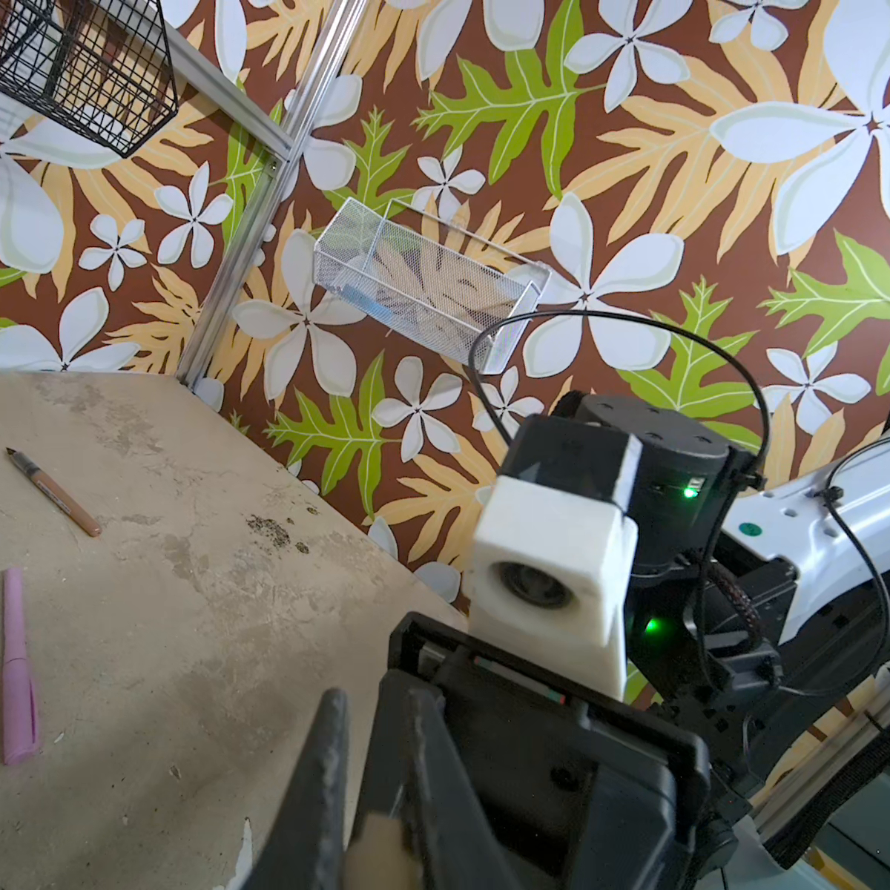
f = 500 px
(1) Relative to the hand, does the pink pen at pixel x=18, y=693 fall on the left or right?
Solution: left
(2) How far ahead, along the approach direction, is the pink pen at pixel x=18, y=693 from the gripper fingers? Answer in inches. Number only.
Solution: 5.4
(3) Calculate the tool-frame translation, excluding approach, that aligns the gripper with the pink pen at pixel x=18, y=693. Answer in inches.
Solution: 8.0 to the left; 6.5 down
